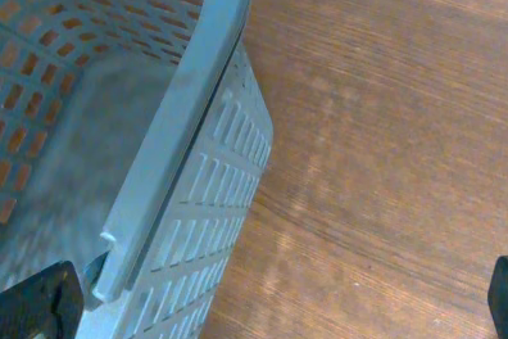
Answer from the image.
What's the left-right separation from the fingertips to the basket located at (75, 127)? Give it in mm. 227 to the left
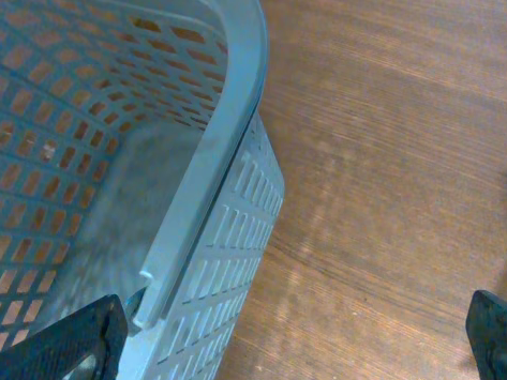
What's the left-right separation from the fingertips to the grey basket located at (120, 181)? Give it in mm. 227 to the left
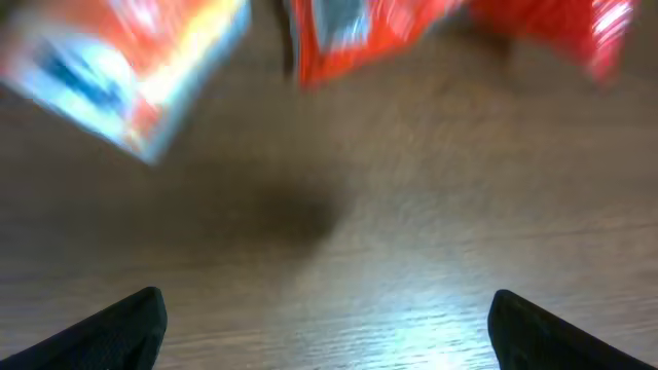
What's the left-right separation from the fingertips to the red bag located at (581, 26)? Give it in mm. 91 to the right
